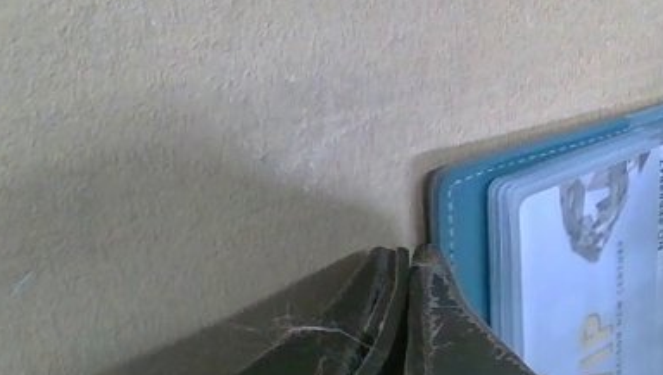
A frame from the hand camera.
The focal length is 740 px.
Is pixel (572, 223) nearer to the point the photo was taken from than pixel (163, 306)? Reply YES or NO.
NO.
Is pixel (242, 45) further away from the camera than pixel (580, 14)? Reply YES or NO.
NO.
Is pixel (18, 280) less than 9 centimetres away from where the picture was taken? Reply YES or NO.
NO.
